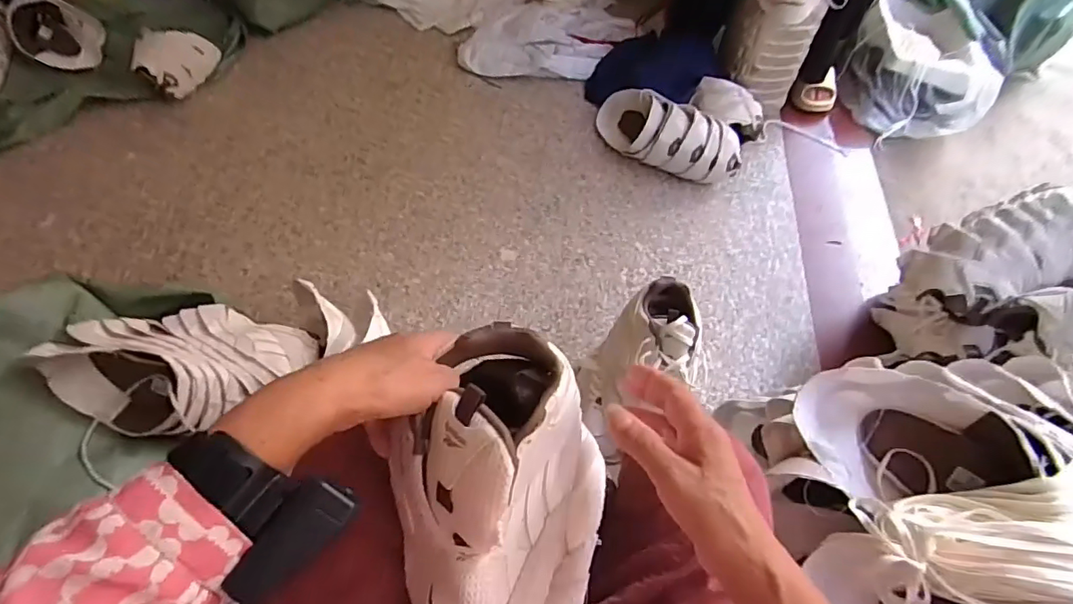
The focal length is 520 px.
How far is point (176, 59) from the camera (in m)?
1.272
